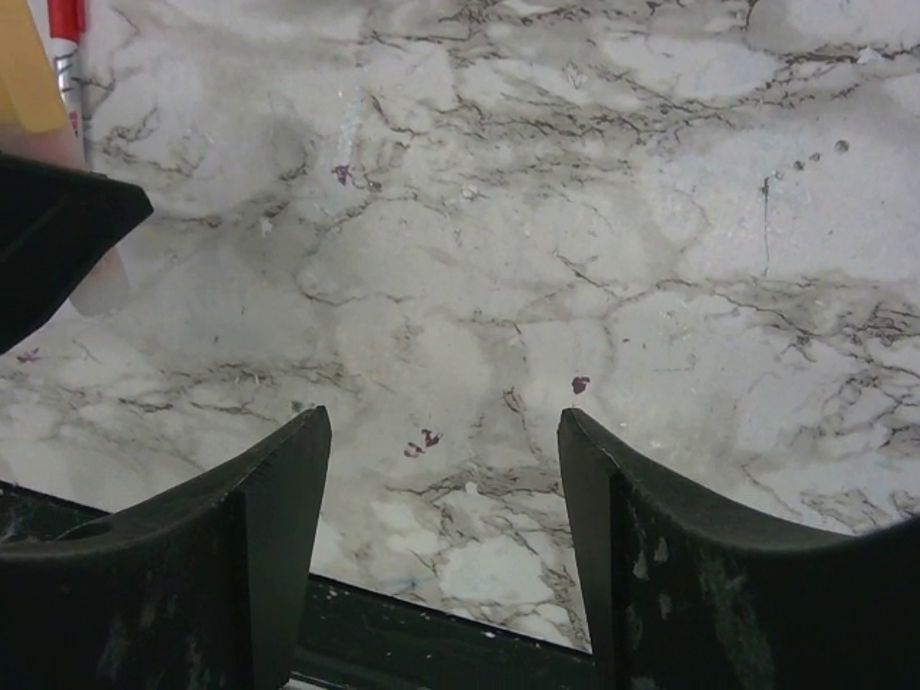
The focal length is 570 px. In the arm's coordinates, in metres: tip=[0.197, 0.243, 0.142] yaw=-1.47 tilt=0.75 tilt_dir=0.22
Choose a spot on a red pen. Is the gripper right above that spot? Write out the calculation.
Red pen: pixel (68, 75)
Spot straight below the gripper: (483, 355)
Offset right in the picture ≈ -0.195 m
Offset up in the picture ≈ 0.136 m
Picture right, in the arm's axes = (cos(yaw), sin(yaw)) = (cos(-1.47), sin(-1.47)) = (0.101, -0.995)
Picture up, in the arm's axes = (-sin(yaw), cos(yaw)) = (0.995, 0.101)
Move = offset right × picture right + offset up × picture up = -0.195 × (0.101, -0.995) + 0.136 × (0.995, 0.101) = (0.116, 0.208) m
New position = tip + move = (0.197, 0.243) + (0.116, 0.208) = (0.313, 0.451) m
Length of the move = √(0.116² + 0.208²) = 0.238 m
Lined up (within 0.02 m)? 0.238 ≥ 0.02, so no
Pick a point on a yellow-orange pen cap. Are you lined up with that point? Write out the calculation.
Yellow-orange pen cap: pixel (30, 99)
Spot straight below the gripper: (483, 355)
Offset right in the picture ≈ -0.140 m
Offset up in the picture ≈ 0.099 m
Picture right, in the arm's axes = (cos(yaw), sin(yaw)) = (cos(-1.47), sin(-1.47)) = (0.101, -0.995)
Picture up, in the arm's axes = (-sin(yaw), cos(yaw)) = (0.995, 0.101)
Move = offset right × picture right + offset up × picture up = -0.140 × (0.101, -0.995) + 0.099 × (0.995, 0.101) = (0.084, 0.149) m
New position = tip + move = (0.197, 0.243) + (0.084, 0.149) = (0.281, 0.392) m
Length of the move = √(0.084² + 0.149²) = 0.171 m
Lined up (within 0.02 m)? 0.171 ≥ 0.02, so no
